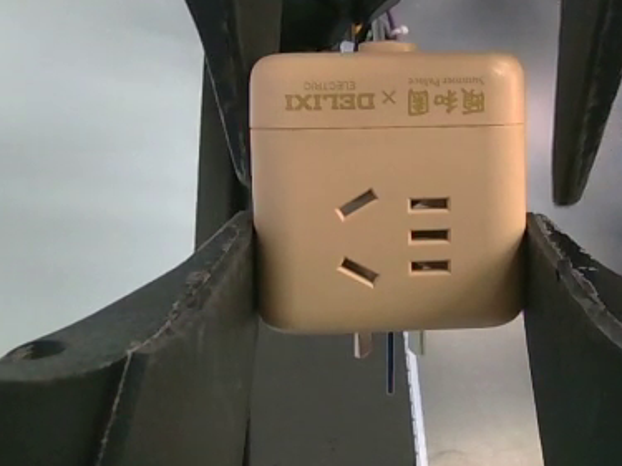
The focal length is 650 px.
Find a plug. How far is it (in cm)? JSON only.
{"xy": [388, 181], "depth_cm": 12.9}
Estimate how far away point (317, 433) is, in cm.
41.1
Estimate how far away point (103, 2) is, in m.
0.46
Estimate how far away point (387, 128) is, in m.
0.13
